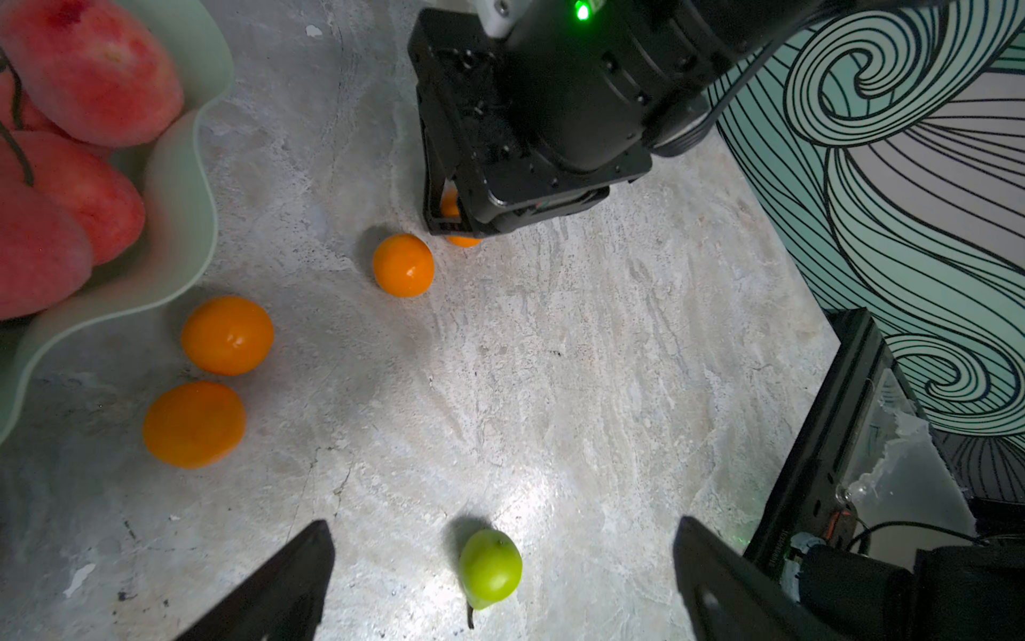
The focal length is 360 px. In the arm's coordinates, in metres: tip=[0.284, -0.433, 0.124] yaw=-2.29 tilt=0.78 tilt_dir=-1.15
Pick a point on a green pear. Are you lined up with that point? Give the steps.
Green pear: pixel (491, 567)
Going straight down, the gripper lands at: (421, 476)
Offset right in the image: about 0.032 m
Offset up in the image: about -0.038 m
Image right, in the arm's axes = (cos(yaw), sin(yaw)) = (cos(-2.29), sin(-2.29)) = (-0.659, -0.752)
Image up, in the arm's axes = (-sin(yaw), cos(yaw)) = (0.752, -0.659)
Move = offset right * image right + offset up * image up = 0.032 * (-0.659, -0.752) + (-0.038) * (0.752, -0.659) = (-0.050, 0.001) m
Goal = tip + move = (0.284, -0.433) + (-0.050, 0.001) = (0.234, -0.432) m
Distance to move = sqrt((-0.050)^2 + 0.001^2) = 0.050 m
Lined up (within 0.02 m)? 0.050 >= 0.02, so no
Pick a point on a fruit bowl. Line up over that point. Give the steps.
Fruit bowl: pixel (183, 222)
Going straight down, the gripper lands at: (421, 476)
Offset right in the image: about -0.099 m
Offset up in the image: about 0.092 m
Image right, in the arm's axes = (cos(yaw), sin(yaw)) = (cos(-2.29), sin(-2.29)) = (-0.659, -0.752)
Image up, in the arm's axes = (-sin(yaw), cos(yaw)) = (0.752, -0.659)
Move = offset right * image right + offset up * image up = -0.099 * (-0.659, -0.752) + 0.092 * (0.752, -0.659) = (0.134, 0.014) m
Goal = tip + move = (0.284, -0.433) + (0.134, 0.014) = (0.418, -0.419) m
Distance to move = sqrt(0.134^2 + 0.014^2) = 0.135 m
Lined up before the move (within 0.02 m)? 0.135 >= 0.02, so no
